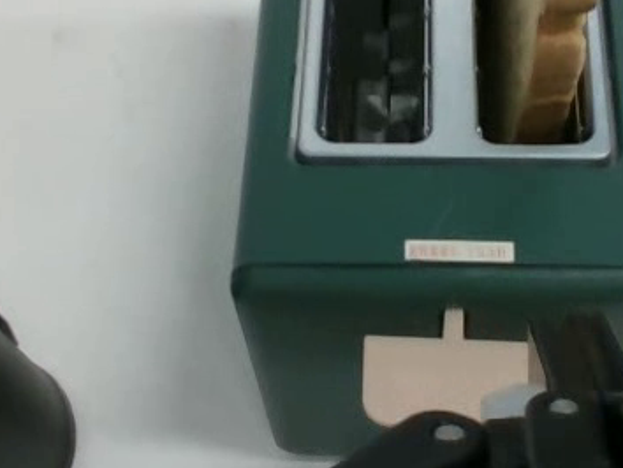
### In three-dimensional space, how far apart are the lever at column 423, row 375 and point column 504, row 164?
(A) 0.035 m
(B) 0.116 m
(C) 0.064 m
(C) 0.064 m

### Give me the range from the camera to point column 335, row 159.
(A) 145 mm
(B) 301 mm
(B) 301 mm

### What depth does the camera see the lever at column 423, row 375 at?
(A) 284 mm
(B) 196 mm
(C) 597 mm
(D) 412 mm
(A) 284 mm

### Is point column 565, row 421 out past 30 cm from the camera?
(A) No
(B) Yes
(A) No

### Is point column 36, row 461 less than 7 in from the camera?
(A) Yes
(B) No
(B) No

